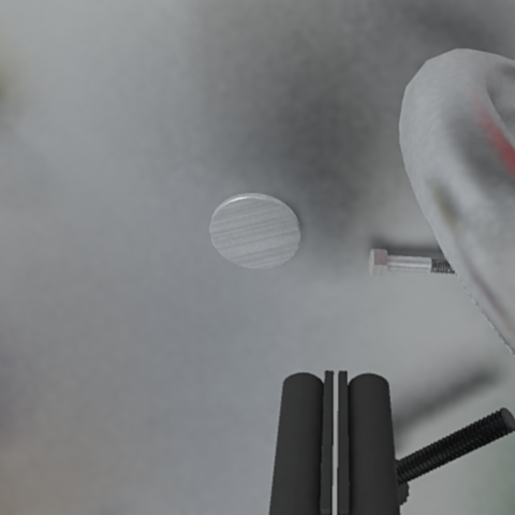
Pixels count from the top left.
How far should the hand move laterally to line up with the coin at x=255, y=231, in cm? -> 1.9 centimeters left
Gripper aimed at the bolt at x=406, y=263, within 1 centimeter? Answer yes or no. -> No
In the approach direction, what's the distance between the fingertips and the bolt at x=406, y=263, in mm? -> About 28 millimeters
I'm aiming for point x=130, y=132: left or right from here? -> Left
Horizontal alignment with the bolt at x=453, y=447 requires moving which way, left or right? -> Right
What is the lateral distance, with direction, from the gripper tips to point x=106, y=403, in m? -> 0.076 meters left
